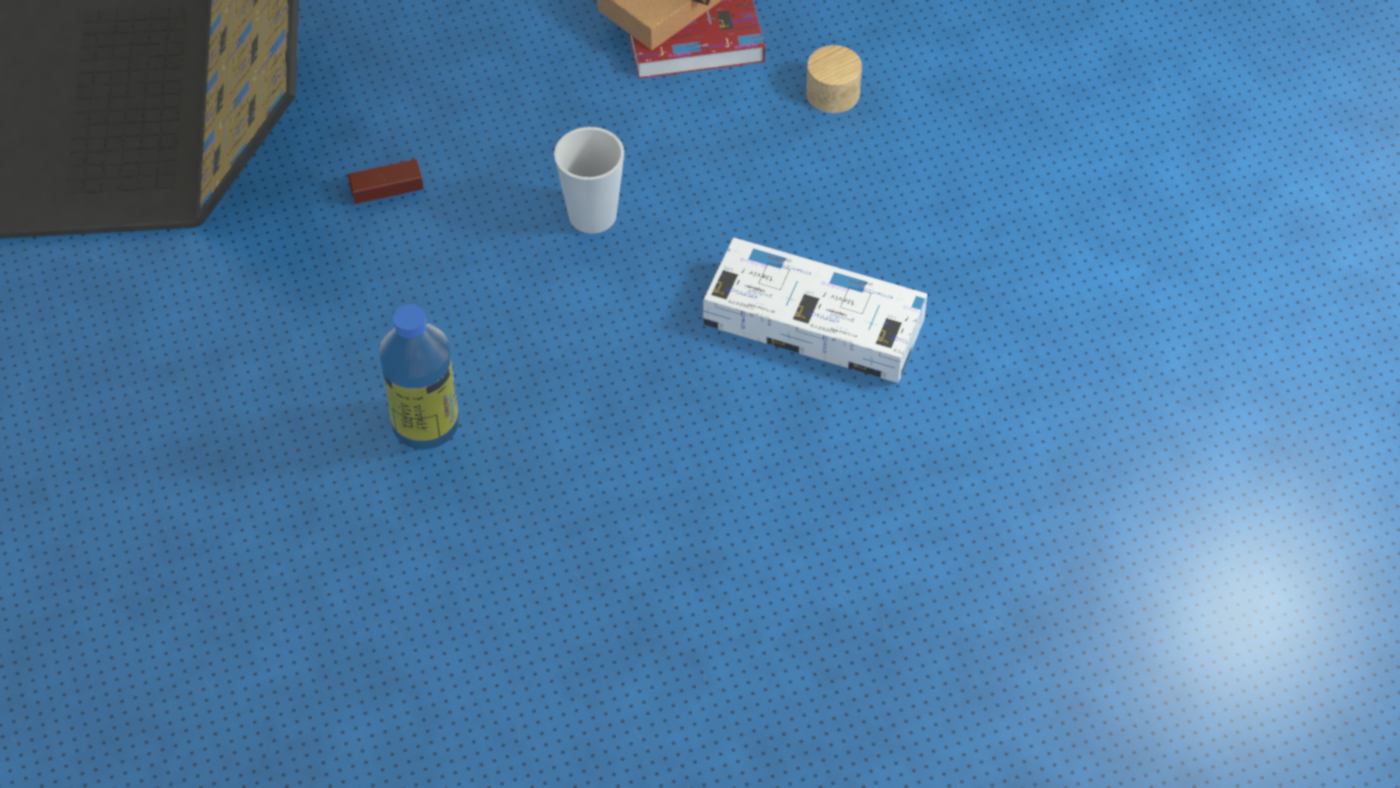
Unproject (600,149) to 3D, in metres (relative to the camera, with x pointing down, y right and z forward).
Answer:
(-0.250, -0.102, 2.558)

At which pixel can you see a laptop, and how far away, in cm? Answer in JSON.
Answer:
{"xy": [135, 108], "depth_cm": 267.0}

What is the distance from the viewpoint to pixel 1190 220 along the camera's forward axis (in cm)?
259.5

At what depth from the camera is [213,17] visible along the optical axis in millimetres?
2730

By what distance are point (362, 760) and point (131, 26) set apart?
946mm

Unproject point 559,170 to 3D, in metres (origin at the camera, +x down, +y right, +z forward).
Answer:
(-0.225, -0.141, 2.517)

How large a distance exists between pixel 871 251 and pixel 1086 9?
427 mm

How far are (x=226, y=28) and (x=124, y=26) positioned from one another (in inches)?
5.51

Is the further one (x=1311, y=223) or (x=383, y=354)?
(x=1311, y=223)

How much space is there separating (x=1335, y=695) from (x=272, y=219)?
116.2 cm

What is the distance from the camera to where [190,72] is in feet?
8.863

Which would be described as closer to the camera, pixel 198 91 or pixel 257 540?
pixel 257 540

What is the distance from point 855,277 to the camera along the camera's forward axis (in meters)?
2.497

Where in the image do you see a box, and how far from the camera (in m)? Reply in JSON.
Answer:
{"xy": [815, 309], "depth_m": 2.473}

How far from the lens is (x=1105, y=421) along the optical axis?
2.446 meters

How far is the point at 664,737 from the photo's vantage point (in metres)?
2.243

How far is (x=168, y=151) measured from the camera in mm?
2634

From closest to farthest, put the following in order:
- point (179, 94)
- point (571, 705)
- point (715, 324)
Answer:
point (571, 705) → point (715, 324) → point (179, 94)

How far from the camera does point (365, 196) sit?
2.602 meters
